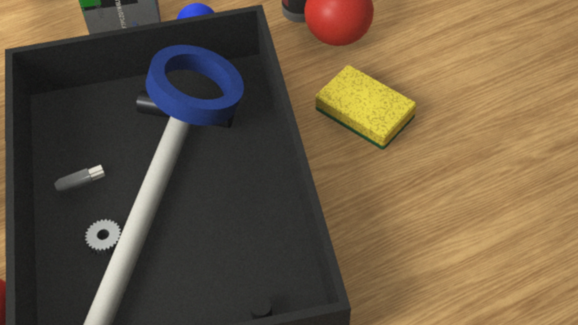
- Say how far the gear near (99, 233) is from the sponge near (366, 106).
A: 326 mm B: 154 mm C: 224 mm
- A
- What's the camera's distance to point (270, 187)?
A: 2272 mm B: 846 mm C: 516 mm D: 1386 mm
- B
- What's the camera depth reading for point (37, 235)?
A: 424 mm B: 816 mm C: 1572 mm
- B
